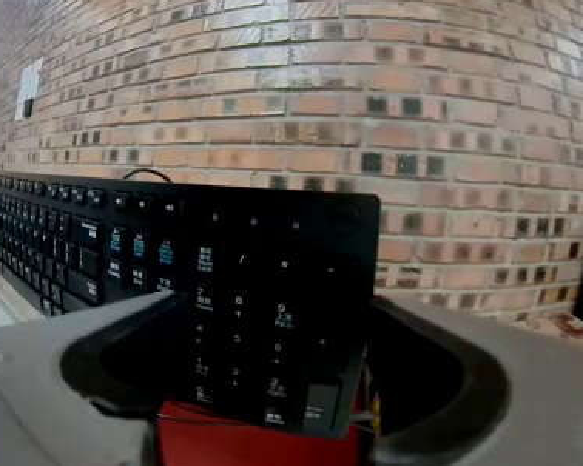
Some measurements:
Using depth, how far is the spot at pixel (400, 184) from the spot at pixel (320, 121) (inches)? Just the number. 8.5
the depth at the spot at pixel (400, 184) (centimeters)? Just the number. 45.6
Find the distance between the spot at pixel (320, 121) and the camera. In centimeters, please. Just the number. 45.3
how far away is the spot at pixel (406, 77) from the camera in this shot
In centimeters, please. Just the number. 39.9
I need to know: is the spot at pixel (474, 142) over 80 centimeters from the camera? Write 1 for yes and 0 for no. 0
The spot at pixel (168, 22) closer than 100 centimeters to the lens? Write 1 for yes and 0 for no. 1
